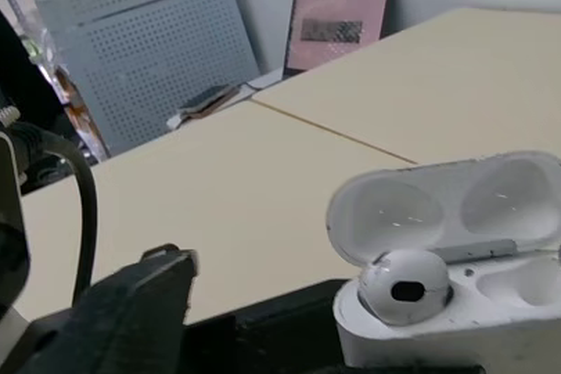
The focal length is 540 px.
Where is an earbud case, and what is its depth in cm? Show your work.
Pixel: (496, 215)
Opposite edges: (450, 163), (465, 365)
Span in the image = √((465 - 450)² + (365 - 163)²) = 203 px
True span ≈ 3.9 cm
Depth = focal length × true span / span in the image = 540 × 3.9 / 203 = 10.4 cm
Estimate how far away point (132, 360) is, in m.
0.07
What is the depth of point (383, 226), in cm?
11.4
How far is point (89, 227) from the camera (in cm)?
16.7
